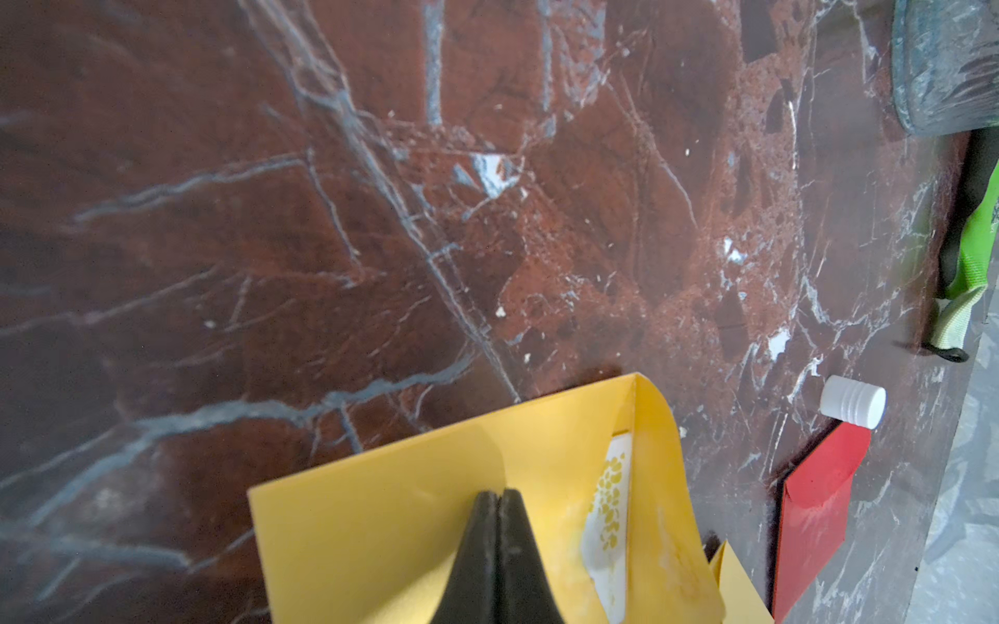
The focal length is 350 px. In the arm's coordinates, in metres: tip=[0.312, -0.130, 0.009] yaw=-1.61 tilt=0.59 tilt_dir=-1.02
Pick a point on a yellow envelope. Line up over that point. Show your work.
Yellow envelope: pixel (406, 513)
Going straight down, the gripper lands at: (489, 498)
Offset right in the picture ≈ -0.024 m
Offset up in the picture ≈ 0.006 m (as if seen from straight overhead; perspective puts the point's pixel below the landing spot)
Picture right, in the arm's axes = (cos(yaw), sin(yaw)) = (cos(-1.61), sin(-1.61)) = (-0.039, -0.999)
Picture up, in the arm's axes = (-sin(yaw), cos(yaw)) = (0.999, -0.039)
Move = offset right × picture right + offset up × picture up = -0.024 × (-0.039, -0.999) + 0.006 × (0.999, -0.039) = (0.007, 0.024) m
Goal = tip + move = (0.312, -0.130) + (0.007, 0.024) = (0.319, -0.106) m
Distance to move = √(0.007² + 0.024²) = 0.025 m
Already lined up (within 0.02 m)? 0.025 ≥ 0.02, so no
